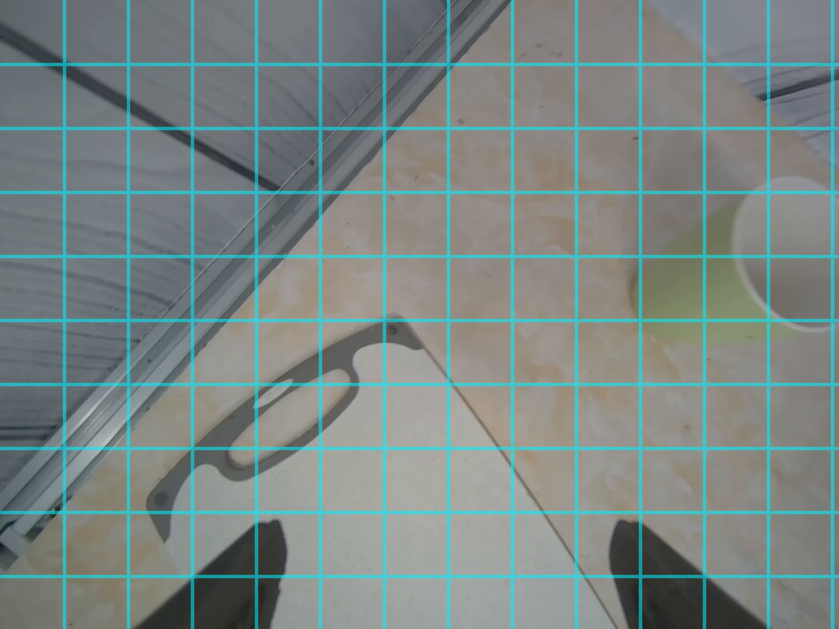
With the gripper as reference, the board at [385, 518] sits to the left.
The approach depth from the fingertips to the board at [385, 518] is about 9.5 cm.
